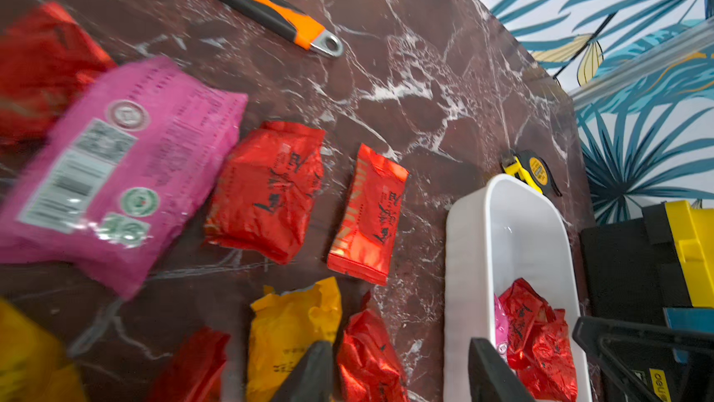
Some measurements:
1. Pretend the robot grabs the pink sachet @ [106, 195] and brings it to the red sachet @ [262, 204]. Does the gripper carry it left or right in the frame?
right
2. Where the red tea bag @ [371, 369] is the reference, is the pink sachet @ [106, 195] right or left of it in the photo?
left
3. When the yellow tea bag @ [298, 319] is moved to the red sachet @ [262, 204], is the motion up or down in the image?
up
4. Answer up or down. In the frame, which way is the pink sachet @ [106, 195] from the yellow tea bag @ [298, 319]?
up
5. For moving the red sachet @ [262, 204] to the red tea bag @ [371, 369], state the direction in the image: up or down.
down
